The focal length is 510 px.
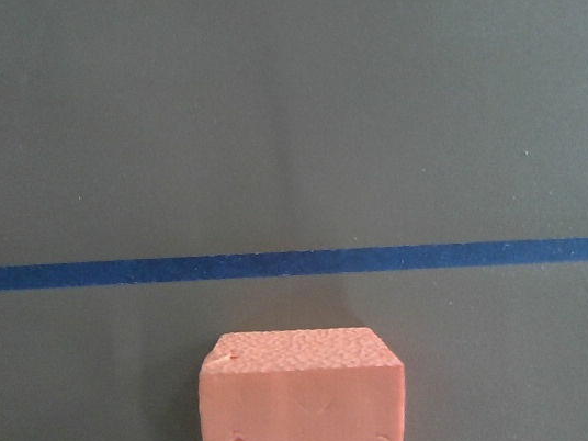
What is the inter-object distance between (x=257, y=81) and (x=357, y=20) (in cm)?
4.6

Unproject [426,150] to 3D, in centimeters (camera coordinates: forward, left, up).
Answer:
(19.7, -5.1, 2.7)

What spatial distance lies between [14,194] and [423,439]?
181 millimetres

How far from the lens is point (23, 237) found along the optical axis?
19.4 cm

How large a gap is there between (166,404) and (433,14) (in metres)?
0.18

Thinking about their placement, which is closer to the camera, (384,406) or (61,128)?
(384,406)

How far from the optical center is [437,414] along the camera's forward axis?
0.19 meters

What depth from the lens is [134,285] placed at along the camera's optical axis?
19.4 cm

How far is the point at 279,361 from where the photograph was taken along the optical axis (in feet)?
0.49

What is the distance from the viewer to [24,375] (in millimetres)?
192

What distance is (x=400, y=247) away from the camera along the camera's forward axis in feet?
0.64

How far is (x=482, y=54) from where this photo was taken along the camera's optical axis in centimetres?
19.9

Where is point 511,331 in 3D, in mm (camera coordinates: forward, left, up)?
(195, -84, -43)

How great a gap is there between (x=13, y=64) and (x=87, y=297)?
3.70 inches

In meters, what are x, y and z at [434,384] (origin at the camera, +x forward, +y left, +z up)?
(0.194, -0.054, -0.063)

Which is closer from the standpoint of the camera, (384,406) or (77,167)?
(384,406)

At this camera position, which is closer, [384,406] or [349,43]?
[384,406]

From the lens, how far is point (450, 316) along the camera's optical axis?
195 mm

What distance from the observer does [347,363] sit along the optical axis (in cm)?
14.2

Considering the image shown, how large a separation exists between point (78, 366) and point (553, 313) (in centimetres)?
18.2

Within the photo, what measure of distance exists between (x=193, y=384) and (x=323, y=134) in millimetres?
107
